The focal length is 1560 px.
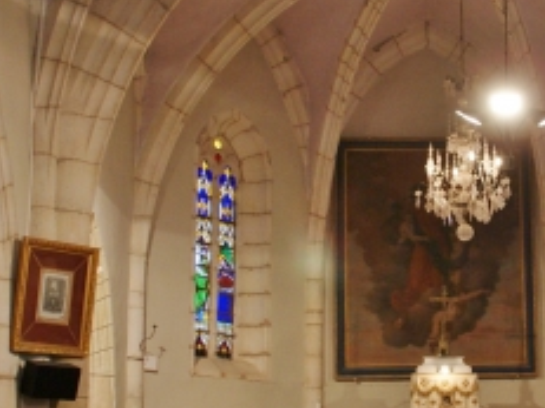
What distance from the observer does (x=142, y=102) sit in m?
14.4

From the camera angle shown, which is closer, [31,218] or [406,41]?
[31,218]

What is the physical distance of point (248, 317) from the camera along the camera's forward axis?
16022 mm

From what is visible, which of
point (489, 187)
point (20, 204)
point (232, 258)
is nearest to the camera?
point (20, 204)

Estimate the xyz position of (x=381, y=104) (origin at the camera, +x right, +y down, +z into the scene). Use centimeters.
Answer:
(118, -108, 1693)

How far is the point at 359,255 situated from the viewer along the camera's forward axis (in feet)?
54.4

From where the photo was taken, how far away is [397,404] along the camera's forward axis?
16.2 meters

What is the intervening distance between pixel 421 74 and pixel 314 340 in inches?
125

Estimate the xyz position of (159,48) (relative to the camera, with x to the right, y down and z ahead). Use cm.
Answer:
(-102, -141, 1425)

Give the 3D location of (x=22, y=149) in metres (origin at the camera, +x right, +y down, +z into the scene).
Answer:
(-1.61, -0.35, 10.26)

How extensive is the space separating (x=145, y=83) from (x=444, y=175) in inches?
114

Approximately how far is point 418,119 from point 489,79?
34.9 inches

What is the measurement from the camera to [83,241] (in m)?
10.5

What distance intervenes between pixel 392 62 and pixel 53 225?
278 inches

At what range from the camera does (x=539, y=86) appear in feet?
52.7

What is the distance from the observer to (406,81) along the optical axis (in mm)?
16898

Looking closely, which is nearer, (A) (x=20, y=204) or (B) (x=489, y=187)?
(A) (x=20, y=204)

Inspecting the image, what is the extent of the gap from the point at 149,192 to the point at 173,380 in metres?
1.81

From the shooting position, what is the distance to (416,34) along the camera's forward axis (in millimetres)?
16630

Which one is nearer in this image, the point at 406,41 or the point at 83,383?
the point at 83,383

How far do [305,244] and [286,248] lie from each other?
0.20 meters

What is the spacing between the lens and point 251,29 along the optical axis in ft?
47.0

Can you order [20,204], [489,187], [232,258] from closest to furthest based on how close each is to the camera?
[20,204], [489,187], [232,258]
